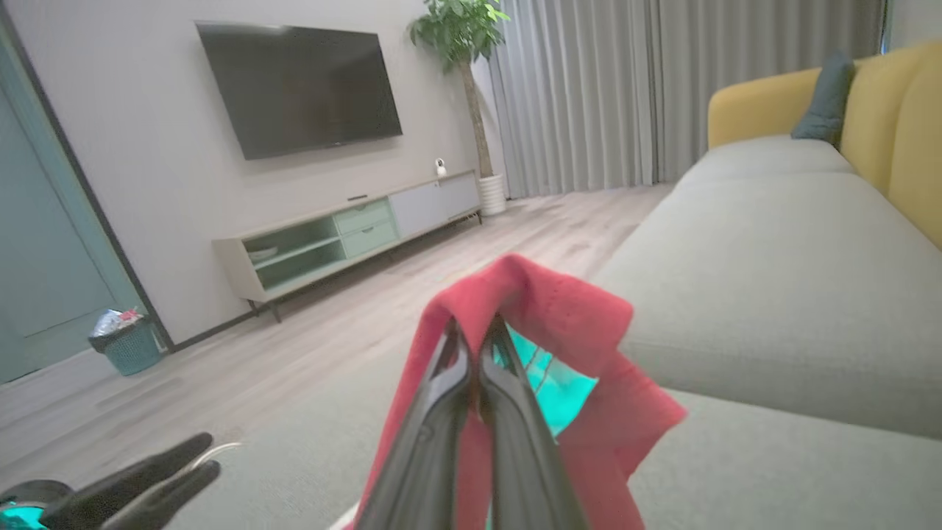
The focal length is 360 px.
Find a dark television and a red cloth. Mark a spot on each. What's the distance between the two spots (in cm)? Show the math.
Dark television: pixel (302, 79), depth ≈ 228.9 cm
Red cloth: pixel (564, 313), depth ≈ 9.2 cm
Gap in the image plane ≈ 177.7 cm
Depth gap = 228.9 - 9.2 = 219.7 cm
Total distance = √(gap in the image plane² + depth gap²) = √(177.7² + 219.7²) = 282.6 cm
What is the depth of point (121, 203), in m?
1.741
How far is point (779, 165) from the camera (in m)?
1.285
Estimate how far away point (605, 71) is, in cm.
321.6
